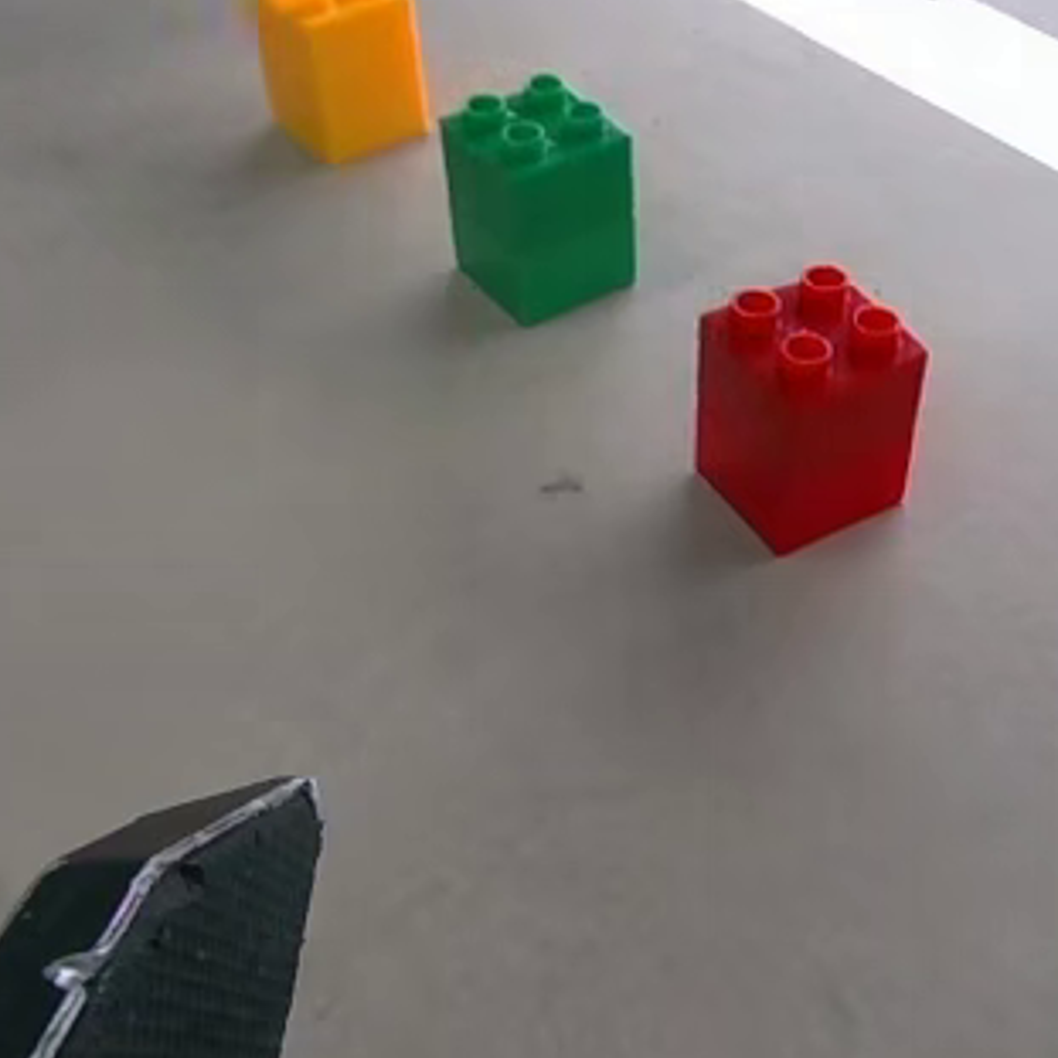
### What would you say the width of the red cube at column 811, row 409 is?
approx. 1.5 in

